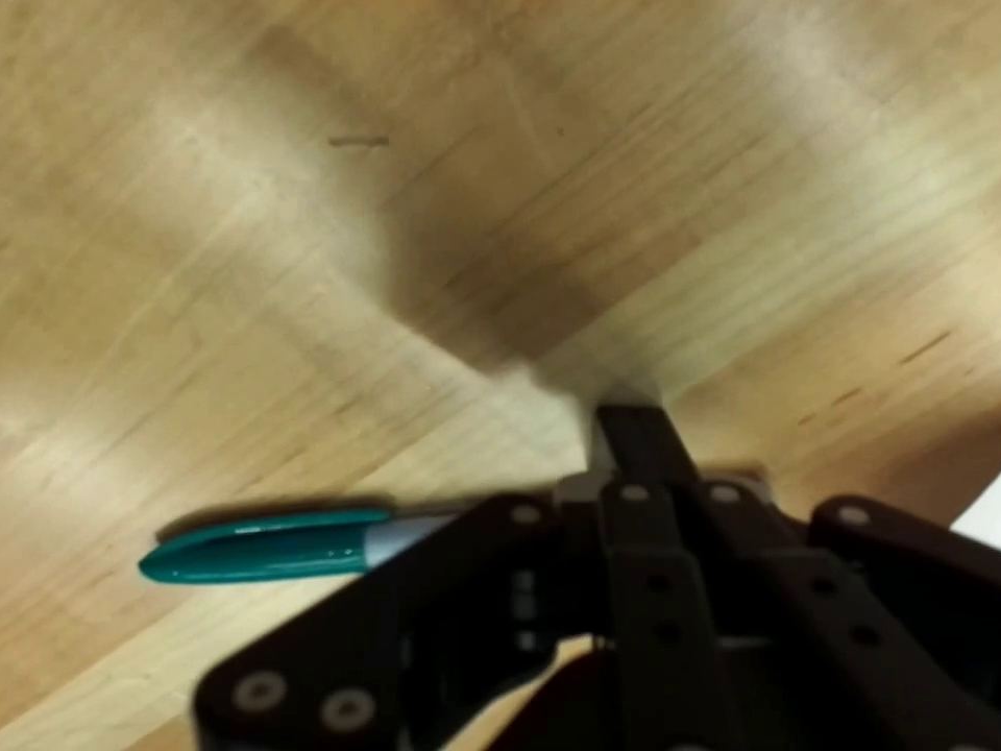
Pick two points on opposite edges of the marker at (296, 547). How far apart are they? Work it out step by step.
Real size ≈ 1.4 cm
Edges: (293, 514), (299, 577)
Size in pixels = sqrt((299 - 293)^2 + (577 - 514)^2) = 63 px
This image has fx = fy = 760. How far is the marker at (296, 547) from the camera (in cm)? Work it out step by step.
Depth = focal length * real size / size in pixels = 760 * 1.4 / 63 = 16.9 cm
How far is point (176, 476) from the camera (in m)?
0.171
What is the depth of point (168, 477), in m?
0.172
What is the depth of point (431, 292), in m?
0.152
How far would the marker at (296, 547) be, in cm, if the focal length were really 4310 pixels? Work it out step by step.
Depth = focal length * real size / size in pixels = 4310 * 1.4 / 63 = 95.8 cm
